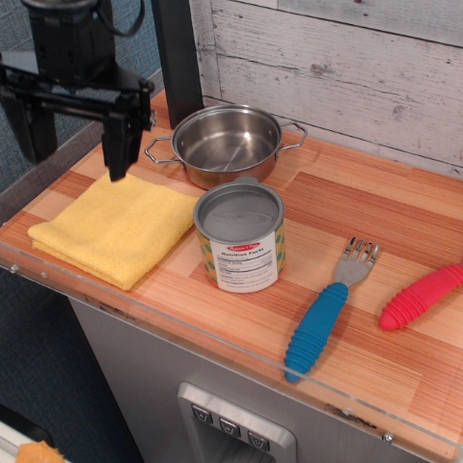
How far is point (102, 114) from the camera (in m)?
0.354
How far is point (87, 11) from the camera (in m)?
0.314
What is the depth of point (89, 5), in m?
0.313
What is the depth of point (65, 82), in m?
0.336
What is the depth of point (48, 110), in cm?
36.0
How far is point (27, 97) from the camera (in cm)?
35.3
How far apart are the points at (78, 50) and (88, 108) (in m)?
0.039
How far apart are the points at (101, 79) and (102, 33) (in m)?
0.029
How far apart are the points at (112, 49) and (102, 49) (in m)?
0.013
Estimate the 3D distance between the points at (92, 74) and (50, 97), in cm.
3.3
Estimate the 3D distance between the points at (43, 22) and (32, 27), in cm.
0.8
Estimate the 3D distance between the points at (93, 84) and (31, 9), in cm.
4.9
